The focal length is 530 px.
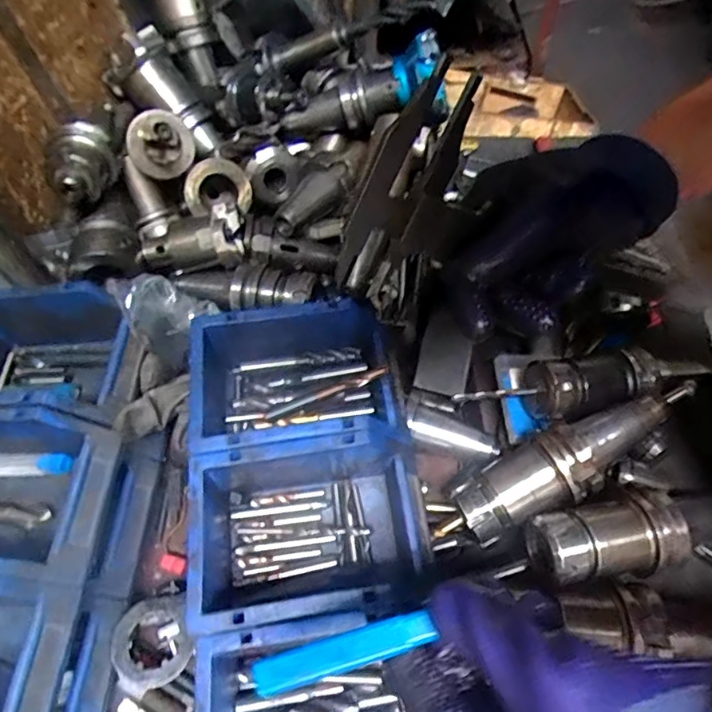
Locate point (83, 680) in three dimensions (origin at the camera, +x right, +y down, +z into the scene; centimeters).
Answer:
(-18.3, 21.8, 35.8)

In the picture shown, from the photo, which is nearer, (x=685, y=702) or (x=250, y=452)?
(x=685, y=702)

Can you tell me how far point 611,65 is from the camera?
1975 millimetres

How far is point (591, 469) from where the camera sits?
0.39 metres

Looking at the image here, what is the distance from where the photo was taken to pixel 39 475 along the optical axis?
0.41 m

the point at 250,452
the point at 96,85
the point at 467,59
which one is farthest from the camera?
the point at 467,59

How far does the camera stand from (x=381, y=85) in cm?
53.3

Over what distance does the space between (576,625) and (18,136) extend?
59.2cm

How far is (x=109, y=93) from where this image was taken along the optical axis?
1.932ft

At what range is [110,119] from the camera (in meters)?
0.57

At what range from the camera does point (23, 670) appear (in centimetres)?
31.0

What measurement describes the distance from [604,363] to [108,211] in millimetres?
455

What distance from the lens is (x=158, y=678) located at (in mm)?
370

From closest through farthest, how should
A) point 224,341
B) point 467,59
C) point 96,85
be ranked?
point 224,341
point 96,85
point 467,59

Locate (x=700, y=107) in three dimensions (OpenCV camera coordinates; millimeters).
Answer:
(206, -148, 318)

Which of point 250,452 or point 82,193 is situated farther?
point 82,193

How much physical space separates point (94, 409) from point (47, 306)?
105 mm

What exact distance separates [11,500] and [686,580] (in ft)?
1.67

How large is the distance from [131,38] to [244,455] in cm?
45.0

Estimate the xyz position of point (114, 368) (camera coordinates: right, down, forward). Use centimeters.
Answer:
(-18.4, 1.0, 40.7)

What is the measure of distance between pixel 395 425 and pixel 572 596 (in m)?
0.17

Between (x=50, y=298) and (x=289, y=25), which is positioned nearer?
(x=50, y=298)

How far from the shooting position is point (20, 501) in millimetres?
397
